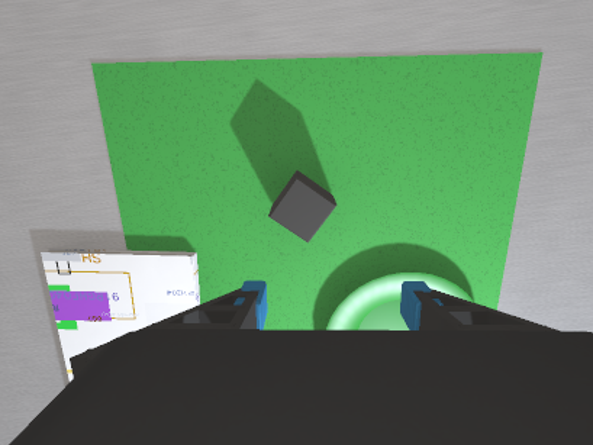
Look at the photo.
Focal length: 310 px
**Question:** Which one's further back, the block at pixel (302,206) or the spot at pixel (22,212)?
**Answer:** the spot at pixel (22,212)

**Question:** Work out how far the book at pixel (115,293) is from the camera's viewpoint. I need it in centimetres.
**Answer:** 29.5 cm

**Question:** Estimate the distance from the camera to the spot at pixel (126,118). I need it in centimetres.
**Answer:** 25.7 cm

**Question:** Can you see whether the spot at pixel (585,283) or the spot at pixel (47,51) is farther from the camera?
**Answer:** the spot at pixel (585,283)

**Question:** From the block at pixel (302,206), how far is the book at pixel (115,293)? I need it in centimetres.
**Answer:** 19.8 cm

